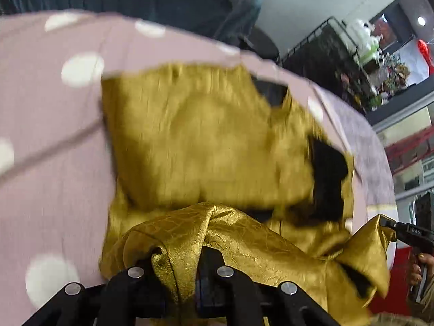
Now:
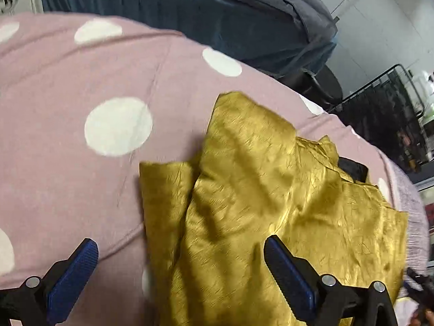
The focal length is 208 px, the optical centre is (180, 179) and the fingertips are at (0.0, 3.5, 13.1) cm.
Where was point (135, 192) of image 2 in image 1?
[95, 104]
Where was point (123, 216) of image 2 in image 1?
[89, 117]
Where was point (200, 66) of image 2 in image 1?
[134, 32]
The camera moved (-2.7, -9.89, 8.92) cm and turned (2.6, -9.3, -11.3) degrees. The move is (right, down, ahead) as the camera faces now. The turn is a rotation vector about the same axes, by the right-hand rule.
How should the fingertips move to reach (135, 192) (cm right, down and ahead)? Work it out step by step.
Same point in image 1: (95, 104)
Lens distortion: too large to triangulate
Estimated depth ~ 21.3 cm
Right of the camera = (x - centre x) * depth / focal length = (135 - 180) * 21.3 / 208 = -4.6 cm
Down from the camera = (y - centre y) * depth / focal length = (192 - 179) * 21.3 / 208 = 1.3 cm
Offset = (right, down, depth) - fingertips = (-4.6, 1.3, 21.3) - (0.0, 3.5, 13.1) = (-4.6, -2.2, 8.2) cm
Between the fingers? no
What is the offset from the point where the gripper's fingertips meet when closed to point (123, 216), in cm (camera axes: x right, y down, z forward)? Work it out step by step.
Same point in image 1: (89, 117)
Lens distortion: too large to triangulate
Estimated depth ~ 20.4 cm
Right of the camera ~ -5.8 cm
Down from the camera ~ 3.8 cm
Offset = (right, down, depth) - fingertips = (-5.8, 3.8, 20.4) - (0.0, 3.5, 13.1) = (-5.8, 0.3, 7.3) cm
Between the fingers? no
